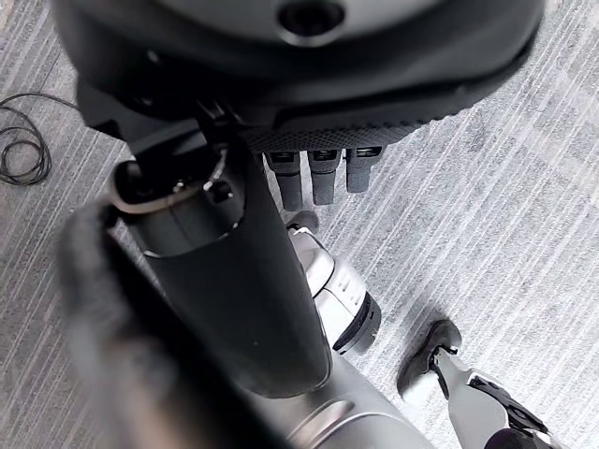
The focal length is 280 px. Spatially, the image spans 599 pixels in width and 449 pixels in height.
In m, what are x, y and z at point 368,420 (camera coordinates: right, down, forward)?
(0.034, 0.091, 0.138)

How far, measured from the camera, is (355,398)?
14.9 centimetres

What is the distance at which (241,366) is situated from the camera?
8.4 cm

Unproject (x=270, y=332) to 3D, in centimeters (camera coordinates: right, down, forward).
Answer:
(-0.8, 2.8, 8.1)

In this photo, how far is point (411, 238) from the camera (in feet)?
1.828

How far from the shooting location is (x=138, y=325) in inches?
4.58

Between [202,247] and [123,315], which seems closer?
[202,247]

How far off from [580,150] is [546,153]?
0.069m

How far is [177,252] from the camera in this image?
6.4 centimetres

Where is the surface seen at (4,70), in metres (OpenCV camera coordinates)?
(-0.548, -0.304, 0.513)

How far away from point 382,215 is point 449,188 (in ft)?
0.453

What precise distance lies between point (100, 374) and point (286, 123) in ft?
0.398

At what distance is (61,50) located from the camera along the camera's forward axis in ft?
1.686

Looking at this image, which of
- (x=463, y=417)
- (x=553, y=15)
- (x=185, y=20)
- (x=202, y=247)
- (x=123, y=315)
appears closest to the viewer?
(x=185, y=20)

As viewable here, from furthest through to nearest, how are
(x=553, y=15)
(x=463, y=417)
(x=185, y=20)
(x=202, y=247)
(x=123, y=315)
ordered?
(x=553, y=15), (x=463, y=417), (x=123, y=315), (x=202, y=247), (x=185, y=20)

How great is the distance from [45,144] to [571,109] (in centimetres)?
100.9

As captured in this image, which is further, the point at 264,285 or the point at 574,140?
the point at 574,140

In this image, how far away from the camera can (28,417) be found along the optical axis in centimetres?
58.8

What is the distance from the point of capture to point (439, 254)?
56.0 cm

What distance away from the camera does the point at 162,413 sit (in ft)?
0.346

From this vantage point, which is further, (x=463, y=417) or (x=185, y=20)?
(x=463, y=417)

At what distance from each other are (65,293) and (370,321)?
23.1cm

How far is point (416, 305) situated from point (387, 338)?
8.8 cm
